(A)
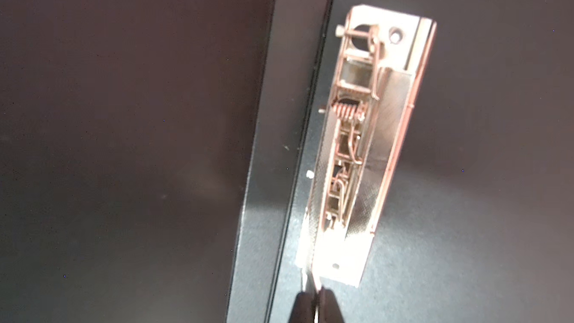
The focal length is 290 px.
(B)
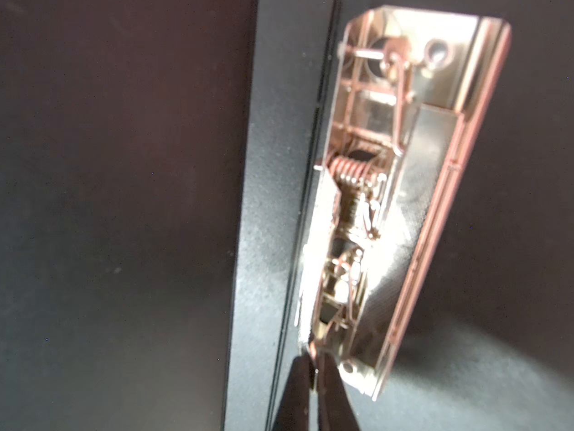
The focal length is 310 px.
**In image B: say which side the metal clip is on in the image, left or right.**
right

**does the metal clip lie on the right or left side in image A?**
right

